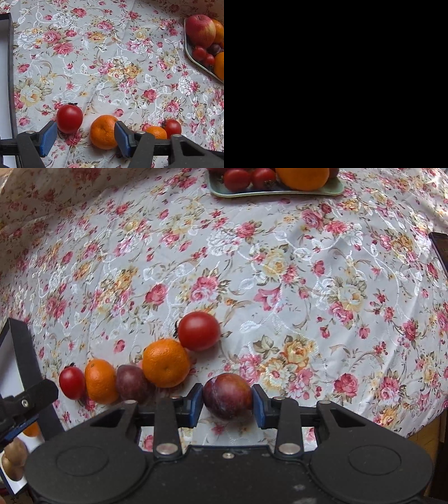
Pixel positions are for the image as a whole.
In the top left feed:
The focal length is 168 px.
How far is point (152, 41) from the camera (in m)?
0.296
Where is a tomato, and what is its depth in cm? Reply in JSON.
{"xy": [69, 118], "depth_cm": 19.2}
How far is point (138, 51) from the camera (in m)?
0.279
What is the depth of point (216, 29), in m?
0.295
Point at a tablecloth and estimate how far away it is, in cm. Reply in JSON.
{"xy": [108, 40], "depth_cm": 27.3}
